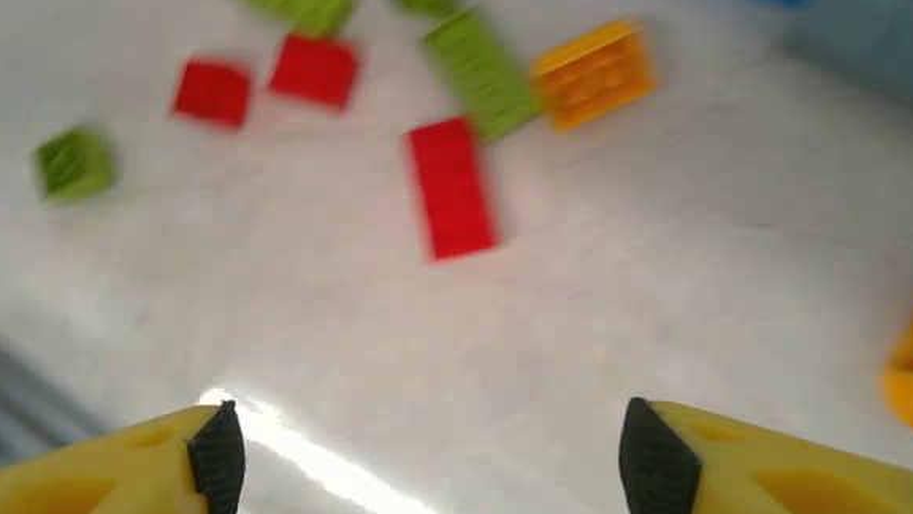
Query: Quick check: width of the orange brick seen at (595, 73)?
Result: about 3.6cm
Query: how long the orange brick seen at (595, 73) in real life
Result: about 5.0cm
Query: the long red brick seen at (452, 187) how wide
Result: about 3.0cm
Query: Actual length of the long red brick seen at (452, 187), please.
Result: about 6.3cm
